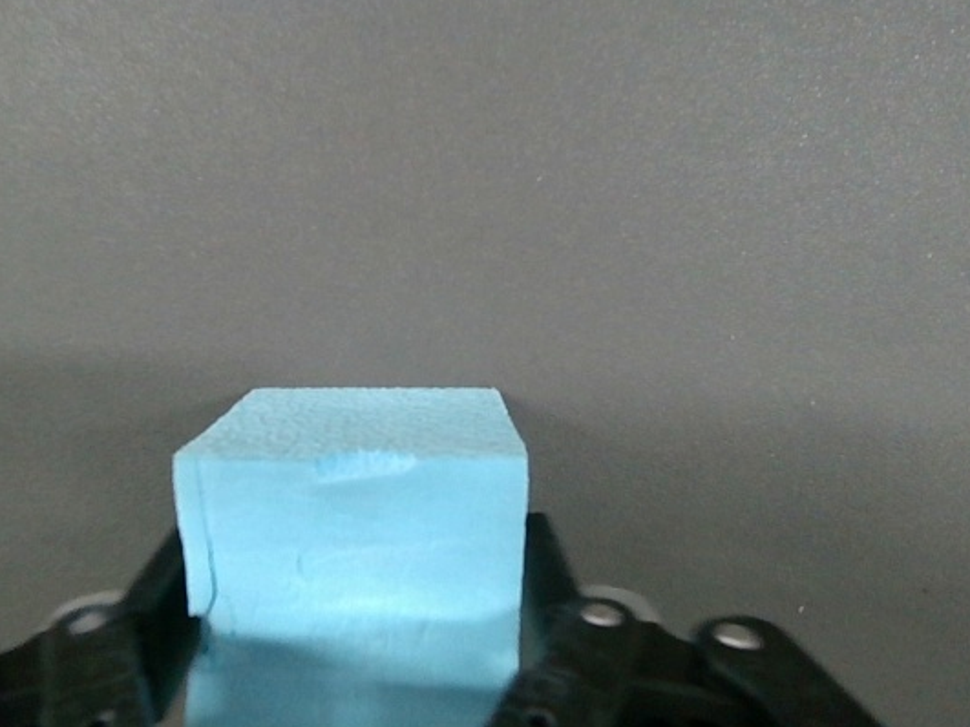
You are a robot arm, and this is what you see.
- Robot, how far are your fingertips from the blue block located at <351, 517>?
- 46 millimetres
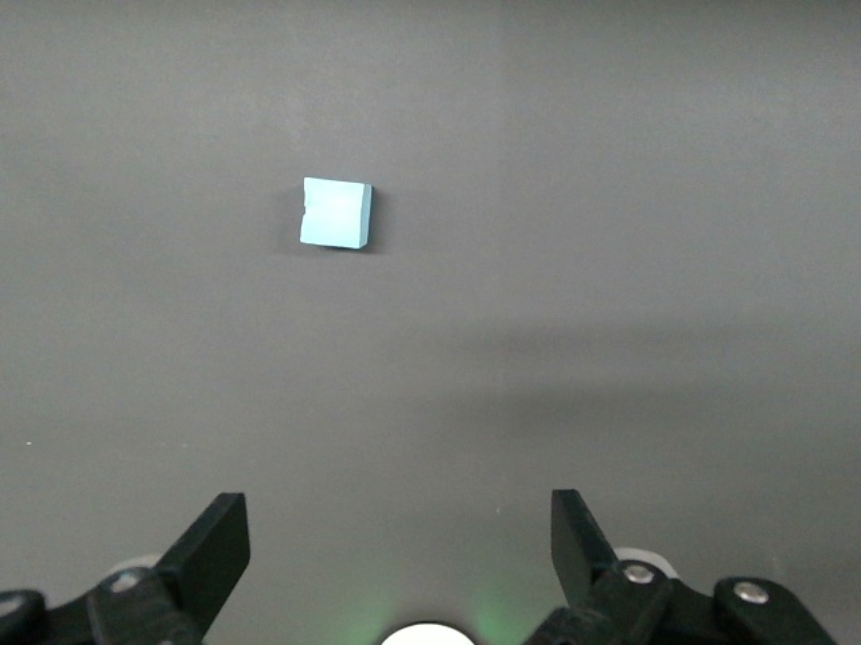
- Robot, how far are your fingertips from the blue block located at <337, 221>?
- 393 millimetres
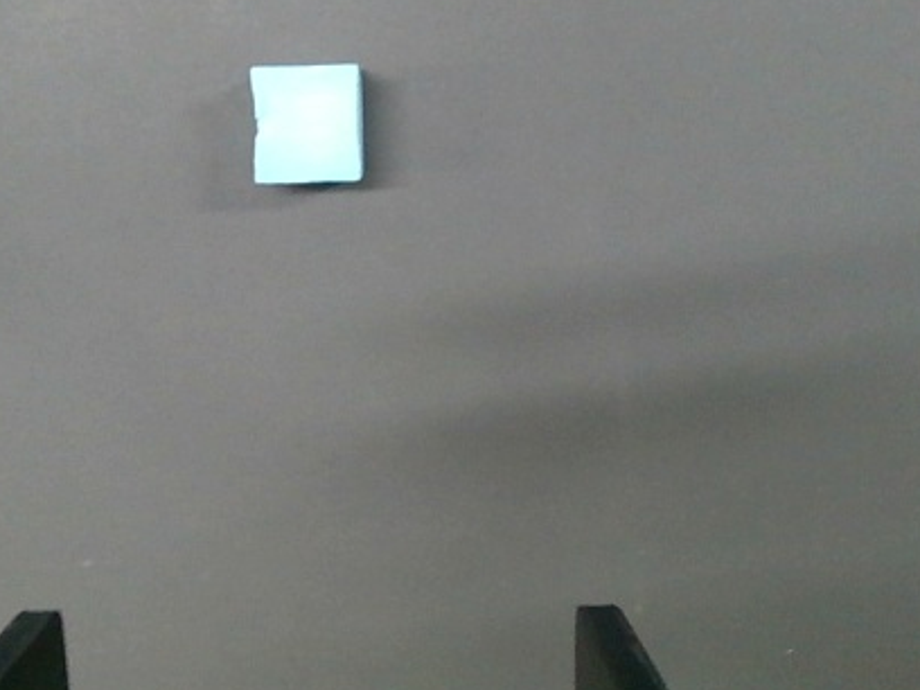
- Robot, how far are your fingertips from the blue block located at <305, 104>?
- 368 millimetres
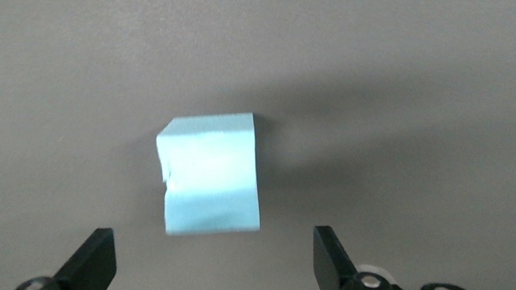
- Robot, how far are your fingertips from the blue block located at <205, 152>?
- 55 millimetres
